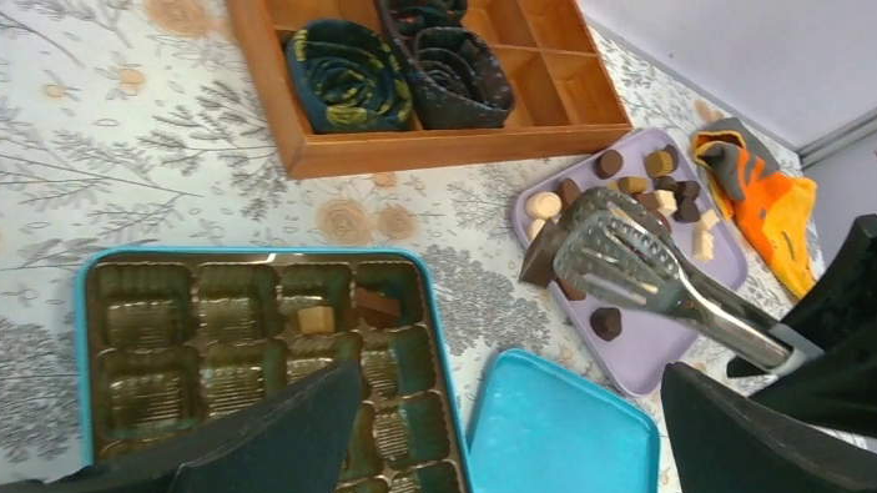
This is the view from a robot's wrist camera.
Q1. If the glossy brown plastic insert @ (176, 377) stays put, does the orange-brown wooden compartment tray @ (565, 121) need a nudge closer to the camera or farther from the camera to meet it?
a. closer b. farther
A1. a. closer

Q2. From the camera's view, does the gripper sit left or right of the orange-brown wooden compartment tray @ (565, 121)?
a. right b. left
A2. b. left

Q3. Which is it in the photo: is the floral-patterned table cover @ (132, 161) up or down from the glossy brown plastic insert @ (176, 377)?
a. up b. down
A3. a. up

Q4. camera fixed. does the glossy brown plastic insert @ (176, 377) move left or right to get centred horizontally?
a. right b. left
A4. a. right

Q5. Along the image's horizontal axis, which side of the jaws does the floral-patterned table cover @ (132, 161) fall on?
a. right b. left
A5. b. left

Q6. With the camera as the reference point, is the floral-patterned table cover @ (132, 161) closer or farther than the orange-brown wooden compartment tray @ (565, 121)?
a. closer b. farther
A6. a. closer

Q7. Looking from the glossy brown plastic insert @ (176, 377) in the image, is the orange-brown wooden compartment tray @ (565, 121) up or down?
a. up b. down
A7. a. up

